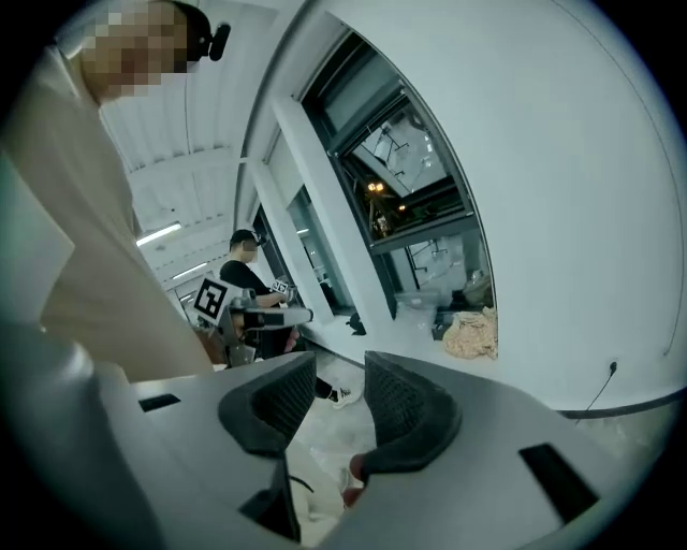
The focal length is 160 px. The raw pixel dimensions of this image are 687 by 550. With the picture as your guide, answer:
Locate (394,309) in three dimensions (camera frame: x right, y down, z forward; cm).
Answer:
(45.2, 31.2, 128.4)

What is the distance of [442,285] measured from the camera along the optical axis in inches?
46.77

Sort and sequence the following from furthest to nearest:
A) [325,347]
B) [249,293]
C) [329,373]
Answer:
[325,347]
[329,373]
[249,293]

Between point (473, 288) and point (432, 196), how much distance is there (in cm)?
83.2

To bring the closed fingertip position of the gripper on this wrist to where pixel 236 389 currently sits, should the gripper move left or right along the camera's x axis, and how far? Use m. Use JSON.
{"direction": "left", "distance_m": 0.035}

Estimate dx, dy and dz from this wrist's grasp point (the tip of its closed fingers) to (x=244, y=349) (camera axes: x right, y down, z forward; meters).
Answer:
(-0.131, 0.059, 0.095)

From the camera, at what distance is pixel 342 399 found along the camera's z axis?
1261 millimetres

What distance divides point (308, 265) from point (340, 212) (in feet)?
3.041

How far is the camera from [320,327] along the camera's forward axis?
1.943 m

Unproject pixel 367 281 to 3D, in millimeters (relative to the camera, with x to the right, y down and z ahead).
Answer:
(198, 69, 1142)

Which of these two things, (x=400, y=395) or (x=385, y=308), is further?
(x=385, y=308)

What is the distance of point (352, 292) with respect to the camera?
113.2 cm

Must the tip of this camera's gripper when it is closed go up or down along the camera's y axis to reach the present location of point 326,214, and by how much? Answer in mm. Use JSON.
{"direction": "up", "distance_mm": 429}

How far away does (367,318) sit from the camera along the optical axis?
112.0 centimetres

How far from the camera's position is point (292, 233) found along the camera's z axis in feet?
5.896

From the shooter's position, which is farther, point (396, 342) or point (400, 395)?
point (396, 342)

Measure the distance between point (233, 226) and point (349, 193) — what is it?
3.413m

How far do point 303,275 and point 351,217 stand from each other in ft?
3.134

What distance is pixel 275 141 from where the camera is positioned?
139.5 cm

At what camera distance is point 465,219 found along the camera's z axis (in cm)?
67.6

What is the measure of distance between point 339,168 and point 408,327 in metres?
1.298

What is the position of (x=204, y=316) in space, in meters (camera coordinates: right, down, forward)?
(-0.195, 0.063, 0.188)

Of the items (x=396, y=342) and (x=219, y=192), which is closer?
(x=396, y=342)

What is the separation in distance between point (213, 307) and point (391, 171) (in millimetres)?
1547

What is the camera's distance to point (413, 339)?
995mm

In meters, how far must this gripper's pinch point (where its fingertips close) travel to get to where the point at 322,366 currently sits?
2.101

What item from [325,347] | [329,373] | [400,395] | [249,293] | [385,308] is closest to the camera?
[400,395]
